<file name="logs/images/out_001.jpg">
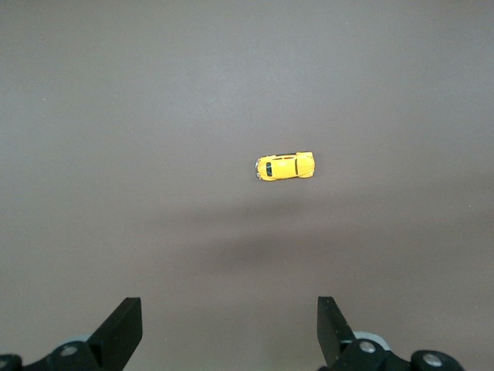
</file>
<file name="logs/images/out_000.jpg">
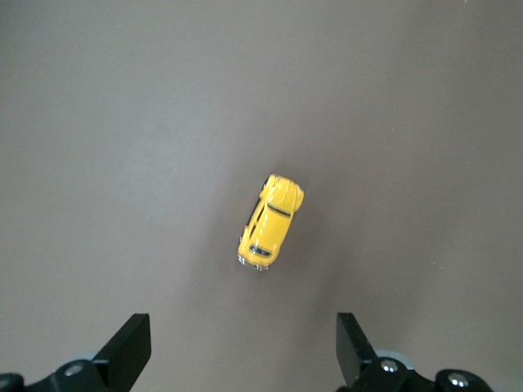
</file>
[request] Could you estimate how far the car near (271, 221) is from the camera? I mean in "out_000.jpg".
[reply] About 35.4 cm.
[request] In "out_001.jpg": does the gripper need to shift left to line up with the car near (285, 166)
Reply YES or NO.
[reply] NO.
